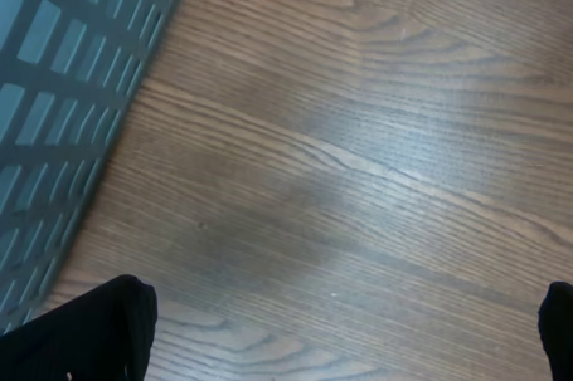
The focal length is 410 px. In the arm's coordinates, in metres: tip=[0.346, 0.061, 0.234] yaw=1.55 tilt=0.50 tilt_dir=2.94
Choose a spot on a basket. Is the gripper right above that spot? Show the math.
Basket: pixel (27, 104)
Spot straight below the gripper: (312, 206)
Gap right in the image ≈ -0.128 m
Gap up in the image ≈ 0.057 m
Image right, in the arm's axes = (cos(yaw), sin(yaw)) = (cos(1.55), sin(1.55)) = (0.021, 1.000)
Image up, in the arm's axes = (-sin(yaw), cos(yaw)) = (-1.000, 0.021)
Move = gap right × image right + gap up × image up = -0.128 × (0.021, 1.000) + 0.057 × (-1.000, 0.021) = (-0.060, -0.127) m
Goal = tip + move = (0.346, 0.061) + (-0.060, -0.127) = (0.286, -0.066) m
Distance to move = √((-0.060)² + (-0.127)²) = 0.140 m
Lined up (within 0.02 m)? 0.140 ≥ 0.02, so no
